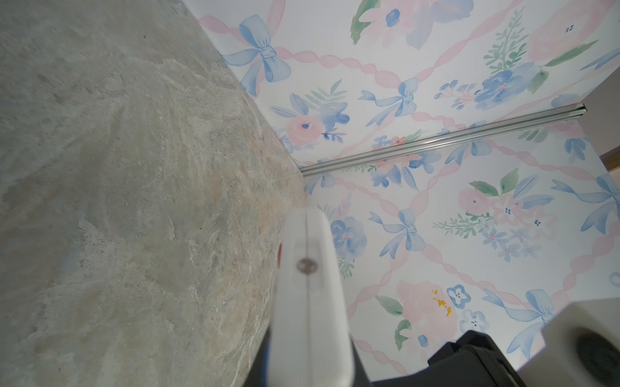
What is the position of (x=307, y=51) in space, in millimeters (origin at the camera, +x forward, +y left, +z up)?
(467, -5, 296)

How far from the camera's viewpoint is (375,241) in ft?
2.591

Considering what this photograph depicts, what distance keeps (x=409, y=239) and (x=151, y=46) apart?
2.631 feet

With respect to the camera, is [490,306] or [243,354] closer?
[243,354]

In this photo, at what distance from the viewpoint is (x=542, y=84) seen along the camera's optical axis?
61.4 centimetres

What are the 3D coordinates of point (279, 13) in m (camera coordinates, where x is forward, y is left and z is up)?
(0.395, 0.046, 0.316)

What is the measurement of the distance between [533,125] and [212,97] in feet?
3.326

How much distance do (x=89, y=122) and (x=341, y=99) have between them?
54.1 cm

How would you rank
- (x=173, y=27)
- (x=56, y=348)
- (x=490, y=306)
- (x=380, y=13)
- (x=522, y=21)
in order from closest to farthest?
1. (x=56, y=348)
2. (x=173, y=27)
3. (x=380, y=13)
4. (x=522, y=21)
5. (x=490, y=306)

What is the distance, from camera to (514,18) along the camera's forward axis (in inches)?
17.67

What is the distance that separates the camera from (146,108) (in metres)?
0.239

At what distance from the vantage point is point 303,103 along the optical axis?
23.53 inches

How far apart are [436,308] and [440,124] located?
567 mm

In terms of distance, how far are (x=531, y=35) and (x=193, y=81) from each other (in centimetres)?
71.4

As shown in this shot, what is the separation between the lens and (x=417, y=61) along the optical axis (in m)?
0.518

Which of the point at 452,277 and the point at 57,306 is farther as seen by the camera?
the point at 452,277

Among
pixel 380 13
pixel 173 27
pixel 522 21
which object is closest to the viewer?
pixel 173 27

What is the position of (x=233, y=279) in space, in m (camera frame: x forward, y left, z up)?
(0.342, 0.112, -0.120)

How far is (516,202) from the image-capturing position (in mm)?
696

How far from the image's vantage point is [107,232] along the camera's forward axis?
0.607ft

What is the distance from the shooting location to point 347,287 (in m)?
0.772

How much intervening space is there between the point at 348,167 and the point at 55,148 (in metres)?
0.828

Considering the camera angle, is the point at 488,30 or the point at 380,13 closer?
the point at 380,13
